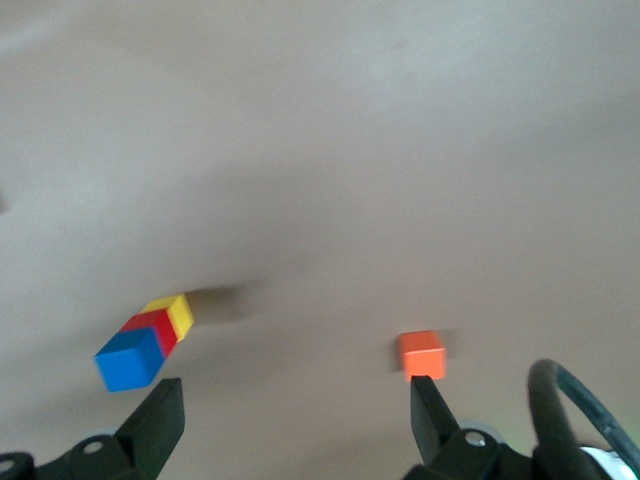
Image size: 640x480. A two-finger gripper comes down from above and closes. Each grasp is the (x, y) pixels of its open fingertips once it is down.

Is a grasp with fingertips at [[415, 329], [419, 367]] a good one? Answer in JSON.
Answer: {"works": true}

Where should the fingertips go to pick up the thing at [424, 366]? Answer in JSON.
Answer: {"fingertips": [[395, 361], [446, 342]]}

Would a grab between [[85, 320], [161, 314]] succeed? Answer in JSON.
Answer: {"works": false, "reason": "misses"}

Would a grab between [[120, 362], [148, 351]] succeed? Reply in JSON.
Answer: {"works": false, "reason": "too_narrow"}

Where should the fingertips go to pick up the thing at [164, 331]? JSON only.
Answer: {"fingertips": [[119, 324], [154, 384]]}

